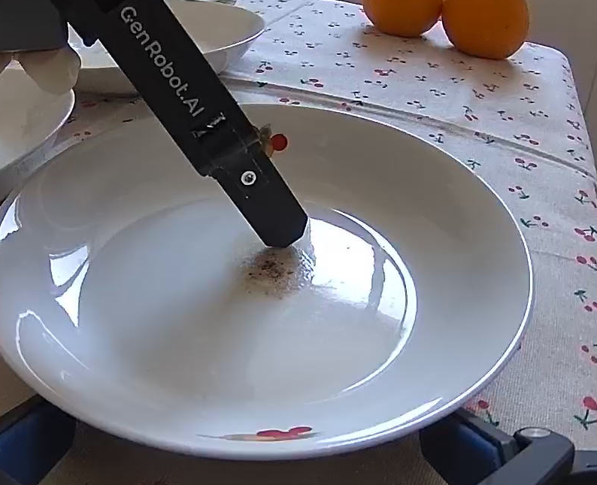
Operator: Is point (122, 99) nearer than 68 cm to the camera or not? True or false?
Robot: True
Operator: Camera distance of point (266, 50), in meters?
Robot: 0.429 m
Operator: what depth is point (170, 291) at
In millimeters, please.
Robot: 166 mm
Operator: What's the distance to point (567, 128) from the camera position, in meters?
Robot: 0.362 m
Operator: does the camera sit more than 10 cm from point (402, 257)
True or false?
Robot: True
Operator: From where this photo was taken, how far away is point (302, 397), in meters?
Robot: 0.139 m
